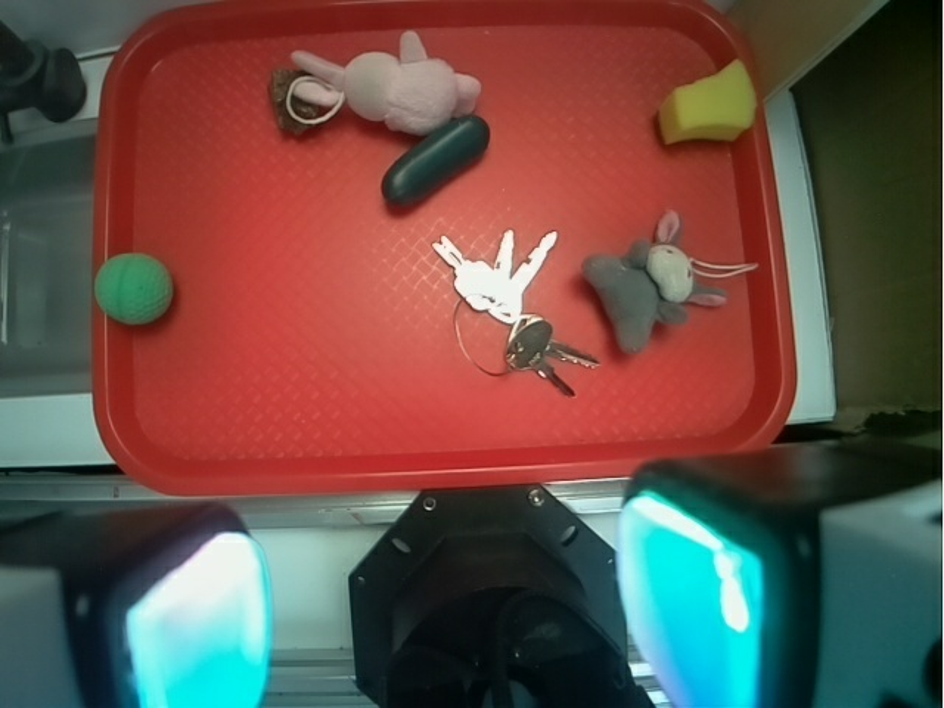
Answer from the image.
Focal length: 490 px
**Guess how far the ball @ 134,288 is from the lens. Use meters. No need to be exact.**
It's roughly 0.25 meters from the lens.

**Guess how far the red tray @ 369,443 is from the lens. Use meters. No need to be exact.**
It's roughly 0.29 meters from the lens.

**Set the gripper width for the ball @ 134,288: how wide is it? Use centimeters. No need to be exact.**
I'd say 4 centimeters.

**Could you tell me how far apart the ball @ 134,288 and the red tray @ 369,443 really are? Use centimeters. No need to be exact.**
15 centimeters or so.

